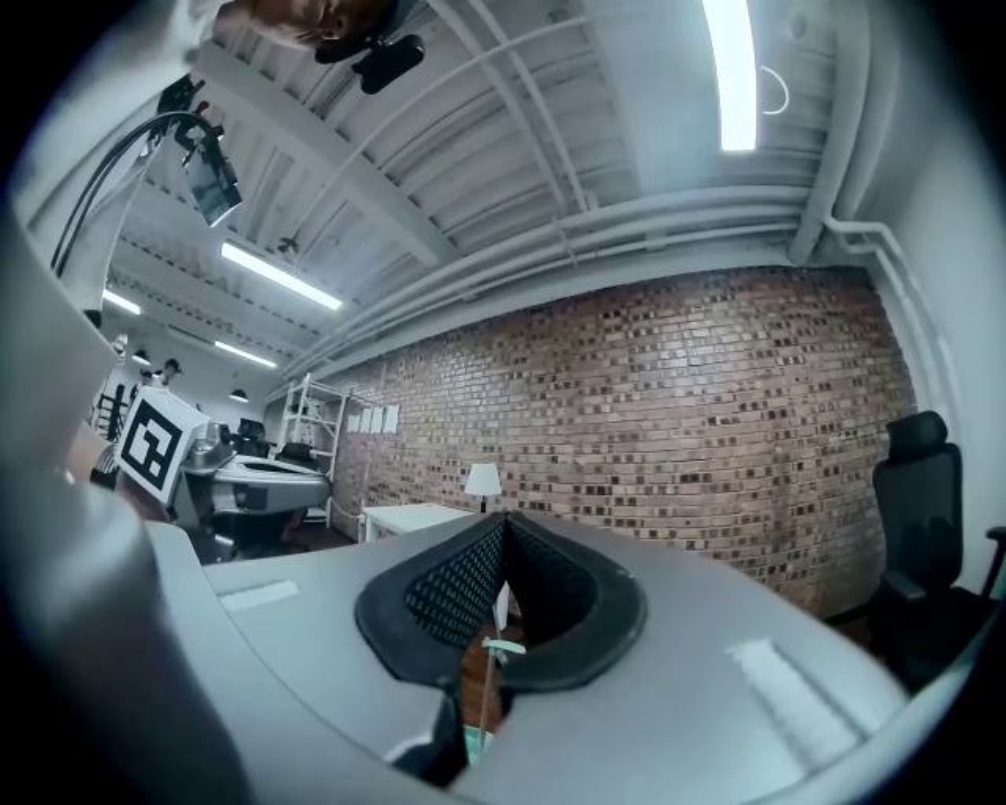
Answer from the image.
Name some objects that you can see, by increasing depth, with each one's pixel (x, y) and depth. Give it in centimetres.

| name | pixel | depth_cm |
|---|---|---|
| white lamp | [483, 480] | 132.4 |
| black office chair | [299, 453] | 196.6 |
| white metal shelf rack | [313, 414] | 274.9 |

